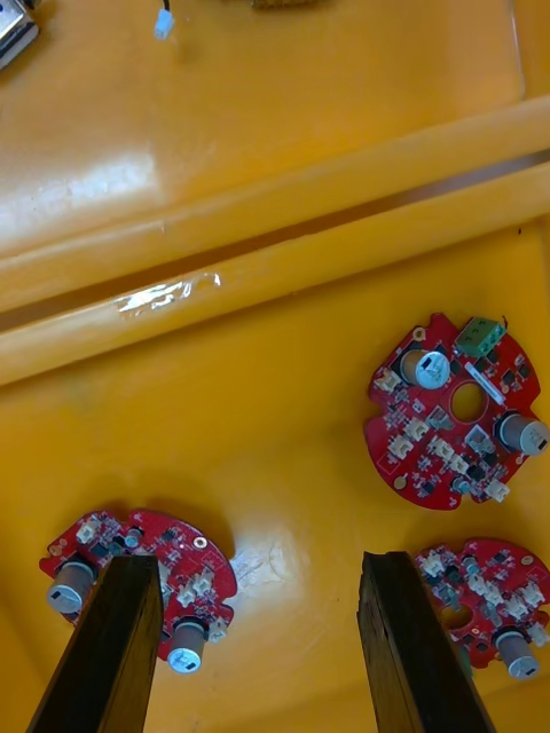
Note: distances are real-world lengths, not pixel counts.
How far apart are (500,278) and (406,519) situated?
0.419 ft

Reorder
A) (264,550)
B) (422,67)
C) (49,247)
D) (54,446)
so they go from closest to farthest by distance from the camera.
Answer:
(49,247) → (422,67) → (54,446) → (264,550)

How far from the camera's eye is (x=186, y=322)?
0.445ft

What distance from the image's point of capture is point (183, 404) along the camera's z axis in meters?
0.21

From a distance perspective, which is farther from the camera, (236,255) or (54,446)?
(54,446)

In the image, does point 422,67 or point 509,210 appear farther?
point 422,67

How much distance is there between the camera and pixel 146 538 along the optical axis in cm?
20.7

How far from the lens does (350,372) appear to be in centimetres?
21.0

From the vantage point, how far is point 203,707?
0.25 metres

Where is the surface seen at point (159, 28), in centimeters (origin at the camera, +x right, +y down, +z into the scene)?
(-3.6, -11.5, 15.6)

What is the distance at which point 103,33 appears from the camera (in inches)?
6.77

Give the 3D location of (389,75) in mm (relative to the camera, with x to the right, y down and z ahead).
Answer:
(52, -116, 184)

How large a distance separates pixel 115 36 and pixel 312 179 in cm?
11.1

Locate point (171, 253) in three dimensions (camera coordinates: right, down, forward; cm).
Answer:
(-2.7, -3.0, 13.1)

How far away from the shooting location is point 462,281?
0.21 meters

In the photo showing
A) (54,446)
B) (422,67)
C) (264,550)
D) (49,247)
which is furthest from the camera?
(264,550)

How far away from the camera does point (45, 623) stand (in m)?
0.23

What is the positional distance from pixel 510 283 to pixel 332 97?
116 mm

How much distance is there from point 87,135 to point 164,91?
1.40 inches

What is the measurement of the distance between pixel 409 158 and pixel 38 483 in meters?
0.21

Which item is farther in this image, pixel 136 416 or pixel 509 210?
pixel 136 416

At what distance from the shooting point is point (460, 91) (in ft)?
0.62

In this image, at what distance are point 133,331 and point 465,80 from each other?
0.567 ft
